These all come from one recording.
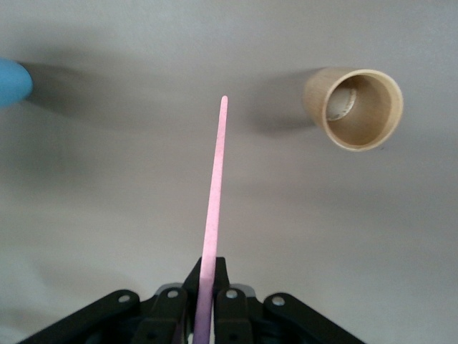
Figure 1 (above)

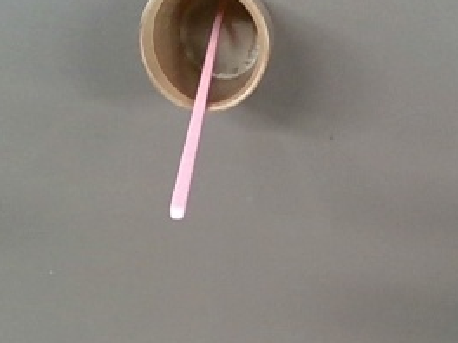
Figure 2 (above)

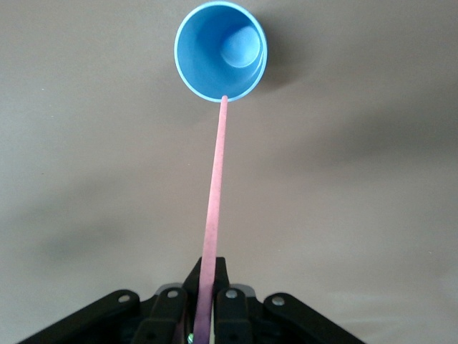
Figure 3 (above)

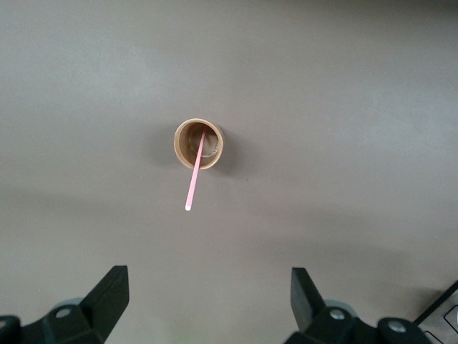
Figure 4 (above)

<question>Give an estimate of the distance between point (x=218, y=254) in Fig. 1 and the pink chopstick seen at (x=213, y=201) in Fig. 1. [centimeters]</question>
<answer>38.1 cm.</answer>
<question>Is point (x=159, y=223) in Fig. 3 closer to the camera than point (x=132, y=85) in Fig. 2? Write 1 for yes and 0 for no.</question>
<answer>1</answer>
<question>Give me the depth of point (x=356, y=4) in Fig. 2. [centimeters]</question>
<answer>52.1 cm.</answer>
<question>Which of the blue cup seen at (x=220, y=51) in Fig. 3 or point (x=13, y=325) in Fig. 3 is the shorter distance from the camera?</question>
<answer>The blue cup seen at (x=220, y=51) in Fig. 3.</answer>
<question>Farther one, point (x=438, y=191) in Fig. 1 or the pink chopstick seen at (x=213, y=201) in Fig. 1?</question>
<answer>Point (x=438, y=191) in Fig. 1.</answer>
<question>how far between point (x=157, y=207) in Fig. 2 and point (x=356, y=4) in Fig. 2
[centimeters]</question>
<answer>23.4 cm.</answer>
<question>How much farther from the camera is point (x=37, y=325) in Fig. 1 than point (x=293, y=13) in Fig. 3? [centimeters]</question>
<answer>33.5 cm.</answer>
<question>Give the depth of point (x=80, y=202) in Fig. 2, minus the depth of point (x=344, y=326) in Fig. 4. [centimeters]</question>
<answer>48.5 cm.</answer>
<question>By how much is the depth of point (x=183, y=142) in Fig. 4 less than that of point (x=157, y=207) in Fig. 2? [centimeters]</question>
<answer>7.6 cm.</answer>
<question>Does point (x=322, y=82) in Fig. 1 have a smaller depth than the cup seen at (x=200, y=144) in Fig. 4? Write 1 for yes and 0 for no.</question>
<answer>1</answer>
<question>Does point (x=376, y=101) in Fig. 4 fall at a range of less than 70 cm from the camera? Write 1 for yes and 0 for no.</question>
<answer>1</answer>
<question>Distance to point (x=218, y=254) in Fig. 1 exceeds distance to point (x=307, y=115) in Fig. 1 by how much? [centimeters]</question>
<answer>10.8 cm.</answer>
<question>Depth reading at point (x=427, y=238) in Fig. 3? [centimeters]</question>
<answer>39.4 cm.</answer>
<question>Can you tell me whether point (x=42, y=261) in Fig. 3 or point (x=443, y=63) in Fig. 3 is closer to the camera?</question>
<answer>Point (x=443, y=63) in Fig. 3.</answer>
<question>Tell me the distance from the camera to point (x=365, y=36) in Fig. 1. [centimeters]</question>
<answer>36.7 cm.</answer>
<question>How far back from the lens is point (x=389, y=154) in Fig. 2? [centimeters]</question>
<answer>54.6 cm.</answer>
